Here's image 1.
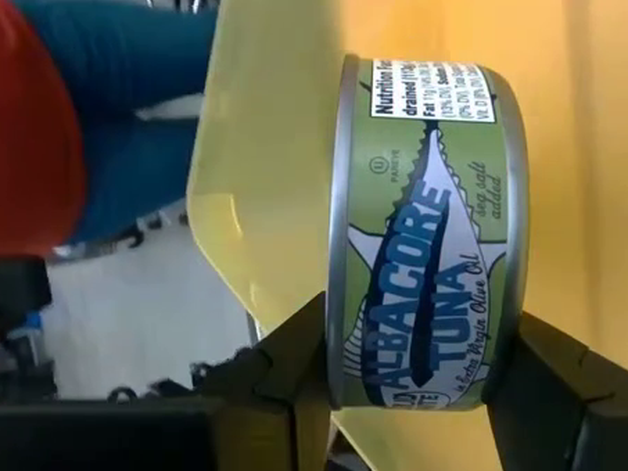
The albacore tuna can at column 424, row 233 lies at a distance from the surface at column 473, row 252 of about 0.9 cm.
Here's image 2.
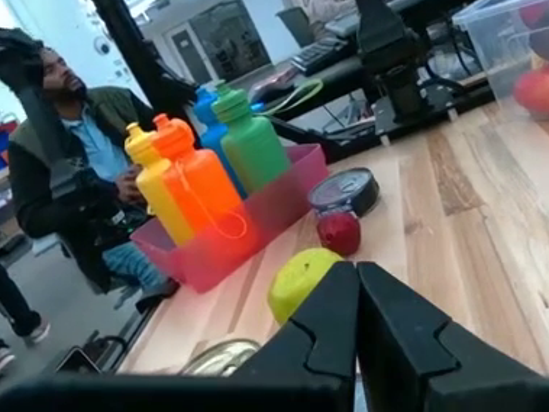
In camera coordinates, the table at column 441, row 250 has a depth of 41.5 cm.
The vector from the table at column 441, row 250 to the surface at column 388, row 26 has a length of 38.1 cm.
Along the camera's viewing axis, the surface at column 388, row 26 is 65.6 cm out.
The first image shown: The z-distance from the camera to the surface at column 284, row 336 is 8.1 cm.
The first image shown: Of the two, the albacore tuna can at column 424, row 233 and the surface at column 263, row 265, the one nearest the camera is the albacore tuna can at column 424, row 233.
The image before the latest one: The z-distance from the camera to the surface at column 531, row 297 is 15.2 cm.
